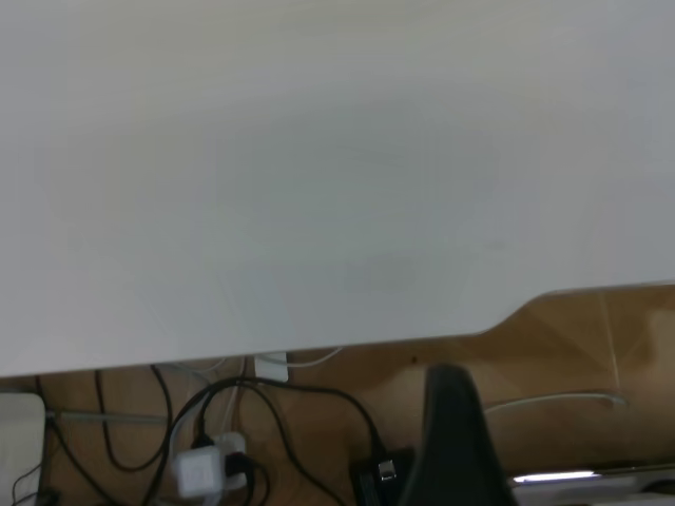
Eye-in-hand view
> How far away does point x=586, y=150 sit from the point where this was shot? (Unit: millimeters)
about 459mm
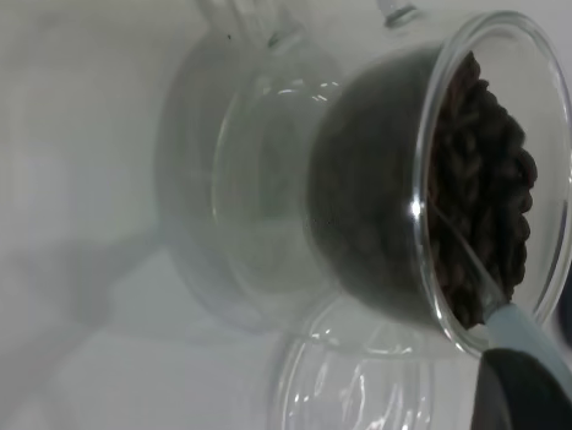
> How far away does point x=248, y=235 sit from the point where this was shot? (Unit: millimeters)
about 237mm
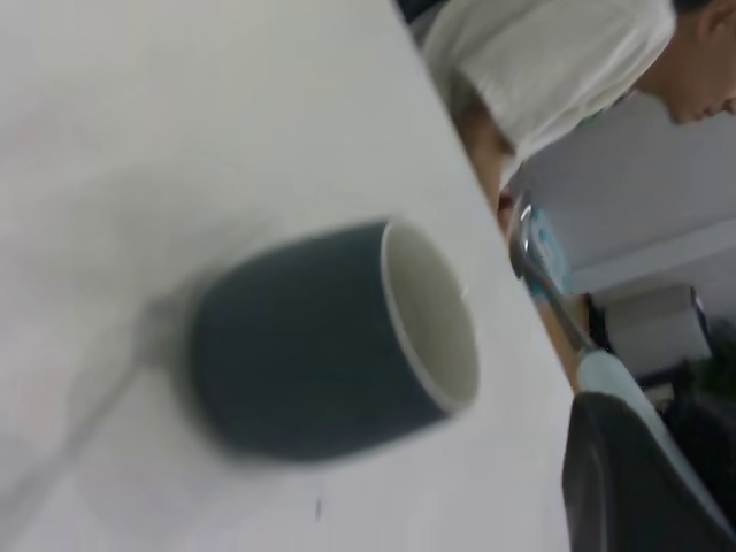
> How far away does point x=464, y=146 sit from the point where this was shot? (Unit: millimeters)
about 998mm
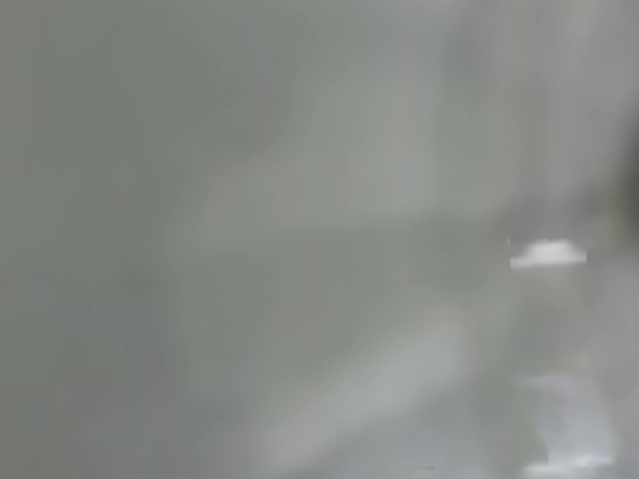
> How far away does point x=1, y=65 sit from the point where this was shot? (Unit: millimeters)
about 106mm
